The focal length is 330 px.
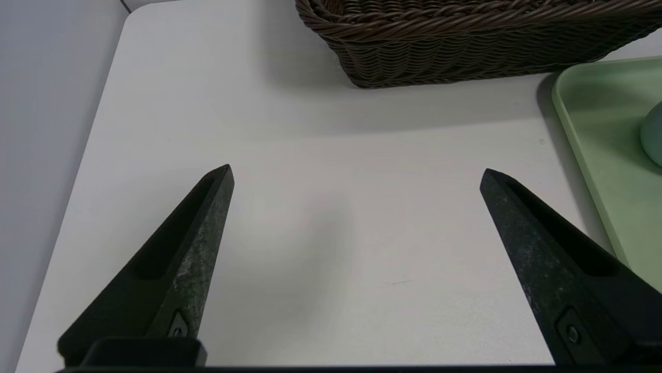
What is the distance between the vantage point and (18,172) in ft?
0.835

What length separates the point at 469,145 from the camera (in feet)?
0.916

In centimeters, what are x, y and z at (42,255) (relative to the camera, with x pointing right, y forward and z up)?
(-23.3, 26.9, -5.8)

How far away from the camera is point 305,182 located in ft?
0.918

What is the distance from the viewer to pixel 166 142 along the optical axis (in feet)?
1.019

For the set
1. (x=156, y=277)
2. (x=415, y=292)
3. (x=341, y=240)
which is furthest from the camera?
(x=341, y=240)

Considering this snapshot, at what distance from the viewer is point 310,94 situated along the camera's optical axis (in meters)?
0.318

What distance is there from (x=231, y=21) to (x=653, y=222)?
0.423 m

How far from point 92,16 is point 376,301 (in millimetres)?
397

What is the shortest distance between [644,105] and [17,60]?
51.1 cm

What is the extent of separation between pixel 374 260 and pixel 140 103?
10.86 inches

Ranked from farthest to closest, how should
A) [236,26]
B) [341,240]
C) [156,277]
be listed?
[236,26] > [341,240] > [156,277]

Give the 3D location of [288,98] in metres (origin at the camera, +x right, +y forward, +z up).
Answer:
(-0.038, 0.319, 0.082)

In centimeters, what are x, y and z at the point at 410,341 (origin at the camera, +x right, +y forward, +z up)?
(5.6, 22.3, -10.5)

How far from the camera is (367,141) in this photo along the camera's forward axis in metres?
0.290

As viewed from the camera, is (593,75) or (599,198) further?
(593,75)

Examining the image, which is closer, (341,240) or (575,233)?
(575,233)

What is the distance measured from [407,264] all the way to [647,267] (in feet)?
0.531

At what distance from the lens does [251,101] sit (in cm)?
32.1

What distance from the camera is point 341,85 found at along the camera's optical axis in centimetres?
31.9

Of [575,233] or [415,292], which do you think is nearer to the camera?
[575,233]

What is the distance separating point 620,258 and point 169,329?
284mm

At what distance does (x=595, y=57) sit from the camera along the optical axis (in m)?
0.281
